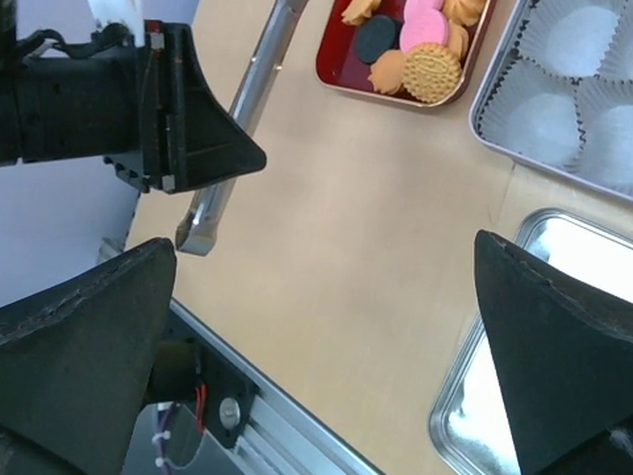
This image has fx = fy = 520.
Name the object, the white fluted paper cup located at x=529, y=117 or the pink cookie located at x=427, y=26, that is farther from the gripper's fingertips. The pink cookie
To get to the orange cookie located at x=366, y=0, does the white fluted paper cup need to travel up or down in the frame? Up
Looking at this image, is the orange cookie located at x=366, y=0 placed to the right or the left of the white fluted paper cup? Left
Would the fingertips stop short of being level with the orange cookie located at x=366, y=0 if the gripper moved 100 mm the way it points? Yes
